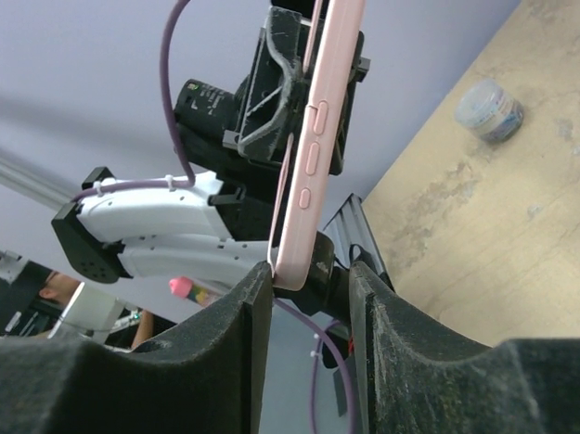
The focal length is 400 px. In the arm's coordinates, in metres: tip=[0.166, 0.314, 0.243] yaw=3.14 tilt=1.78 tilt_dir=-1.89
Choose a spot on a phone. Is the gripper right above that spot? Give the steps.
Phone: pixel (335, 34)
Going straight down, the gripper lands at: (310, 270)
Gap right in the image ≈ 0.069 m
Gap up in the image ≈ 0.024 m
Image right, in the arm's axes = (cos(yaw), sin(yaw)) = (cos(3.14), sin(3.14)) = (-1.000, 0.002)
Image up, in the arm's axes = (-sin(yaw), cos(yaw)) = (-0.002, -1.000)
Move = gap right × image right + gap up × image up = 0.069 × (-1.000, 0.002) + 0.024 × (-0.002, -1.000) = (-0.069, -0.024) m
Goal = tip + move = (0.166, 0.314) + (-0.069, -0.024) = (0.097, 0.290) m
Distance to move = √((-0.069)² + (-0.024)²) = 0.073 m
Lined up (within 0.02 m)? 0.073 ≥ 0.02, so no
